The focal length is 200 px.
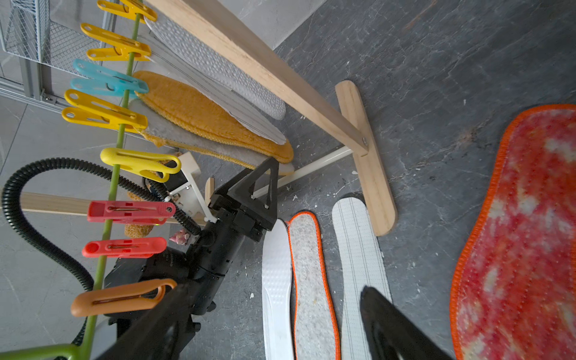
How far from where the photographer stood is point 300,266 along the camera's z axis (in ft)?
1.052

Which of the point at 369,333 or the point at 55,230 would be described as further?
the point at 55,230

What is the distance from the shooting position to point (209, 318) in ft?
1.549

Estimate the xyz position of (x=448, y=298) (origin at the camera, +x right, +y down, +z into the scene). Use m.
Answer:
(0.174, 0.112, 0.204)

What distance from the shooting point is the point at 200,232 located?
0.248 metres

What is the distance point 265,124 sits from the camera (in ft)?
1.032

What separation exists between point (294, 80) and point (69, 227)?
32.10 inches

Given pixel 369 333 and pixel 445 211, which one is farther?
pixel 445 211

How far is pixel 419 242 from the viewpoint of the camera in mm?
229

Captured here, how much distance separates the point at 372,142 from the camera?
27.3 cm

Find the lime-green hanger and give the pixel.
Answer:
(117, 174)

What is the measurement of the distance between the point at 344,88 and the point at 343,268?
0.254 meters

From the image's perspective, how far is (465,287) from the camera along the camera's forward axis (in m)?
0.190

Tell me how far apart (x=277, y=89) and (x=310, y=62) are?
292 millimetres

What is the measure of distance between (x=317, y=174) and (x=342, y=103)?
112 mm

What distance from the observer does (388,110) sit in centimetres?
27.9

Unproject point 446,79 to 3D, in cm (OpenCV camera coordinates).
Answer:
(20.1, -11.1, 23.9)

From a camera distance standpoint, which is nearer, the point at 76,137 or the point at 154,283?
the point at 154,283
